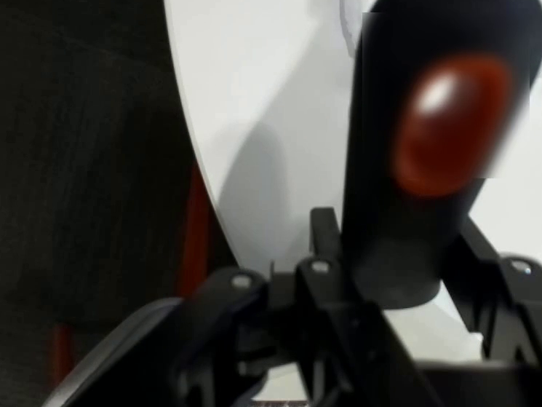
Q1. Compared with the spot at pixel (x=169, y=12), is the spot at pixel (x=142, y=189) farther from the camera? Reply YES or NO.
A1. YES

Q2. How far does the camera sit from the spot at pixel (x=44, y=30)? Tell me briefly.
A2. Somewhere near 990 millimetres.

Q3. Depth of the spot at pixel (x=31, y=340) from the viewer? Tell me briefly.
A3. Roughly 1283 millimetres from the viewpoint.

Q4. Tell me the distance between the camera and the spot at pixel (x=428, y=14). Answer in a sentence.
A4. I'd say 94 millimetres.

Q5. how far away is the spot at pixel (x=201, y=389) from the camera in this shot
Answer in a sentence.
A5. It's roughly 98 millimetres from the lens.

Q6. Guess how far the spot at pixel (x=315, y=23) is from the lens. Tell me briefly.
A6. Depth: 267 millimetres.

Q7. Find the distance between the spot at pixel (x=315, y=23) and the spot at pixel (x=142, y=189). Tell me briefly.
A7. Roughly 916 millimetres.

